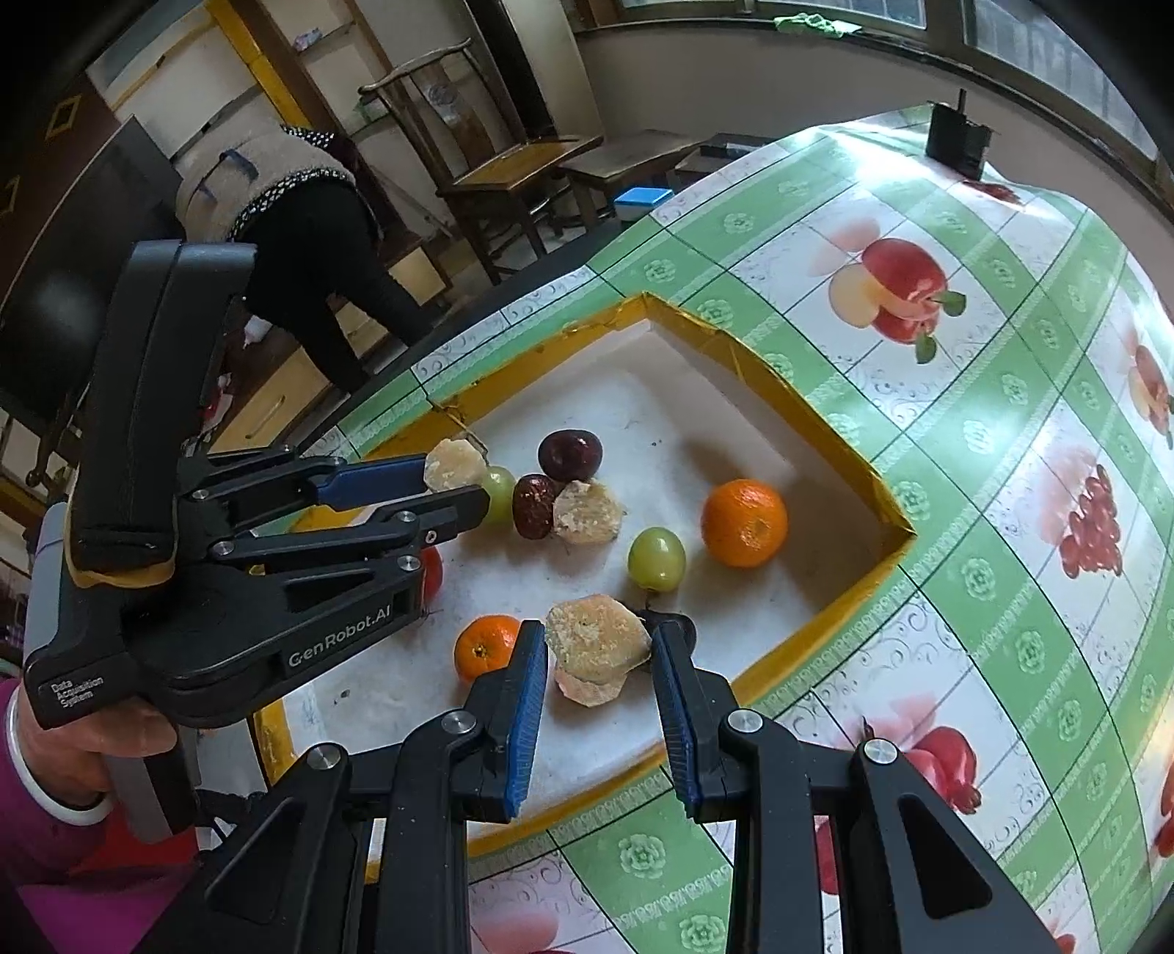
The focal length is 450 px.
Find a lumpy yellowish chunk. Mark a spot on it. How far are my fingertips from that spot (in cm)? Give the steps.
Where the fingertips would meet: at (594, 645), depth ≈ 12.9 cm
Lumpy yellowish chunk: at (595, 641), depth ≈ 11.4 cm
Forward = object depth - fingertip depth = 11.4 - 12.9 = -1.5 cm
Right of the fingertips ≈ 0.0 cm
Down from the fingertips ≈ -0.5 cm
Straight-line distance = √(forward² + right² + down²) = √((-1.5)² + 0.0² + (-0.5)²) = 1.6 cm
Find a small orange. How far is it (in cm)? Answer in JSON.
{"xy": [485, 646], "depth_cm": 17.4}
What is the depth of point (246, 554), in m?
0.10
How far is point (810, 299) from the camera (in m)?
0.22
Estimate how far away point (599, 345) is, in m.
0.24
